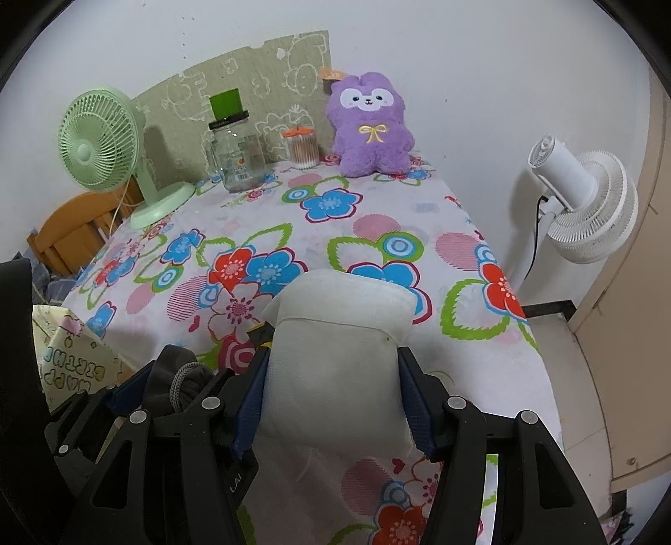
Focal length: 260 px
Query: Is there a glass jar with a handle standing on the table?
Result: Yes
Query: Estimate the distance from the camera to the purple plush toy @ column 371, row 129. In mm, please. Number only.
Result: 350
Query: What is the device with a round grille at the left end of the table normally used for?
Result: Blowing air to cool people
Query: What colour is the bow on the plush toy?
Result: Yellow
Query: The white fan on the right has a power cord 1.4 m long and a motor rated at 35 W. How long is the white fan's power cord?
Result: 1.4 m
